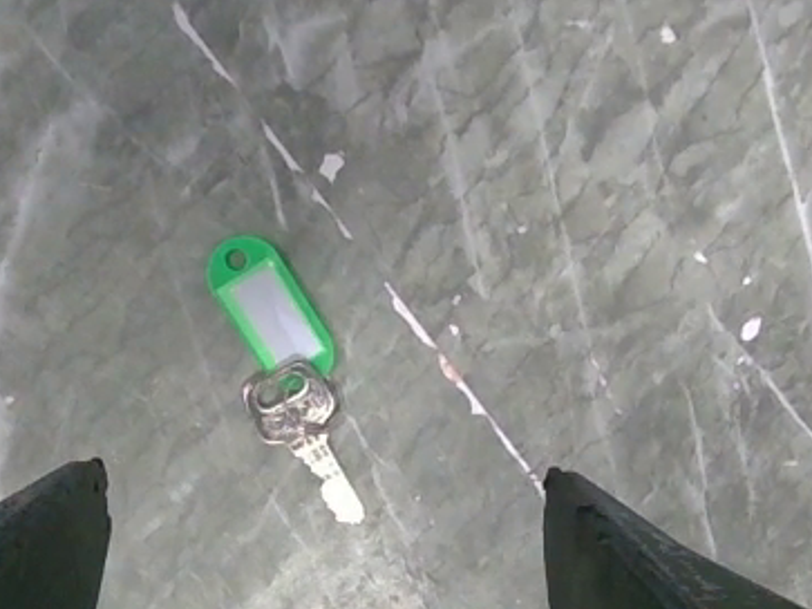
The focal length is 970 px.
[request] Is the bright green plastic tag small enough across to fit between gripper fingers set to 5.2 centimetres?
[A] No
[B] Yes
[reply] [B] Yes
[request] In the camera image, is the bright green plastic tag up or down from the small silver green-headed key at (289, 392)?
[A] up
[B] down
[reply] [A] up
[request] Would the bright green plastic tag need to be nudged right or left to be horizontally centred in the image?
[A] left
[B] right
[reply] [B] right
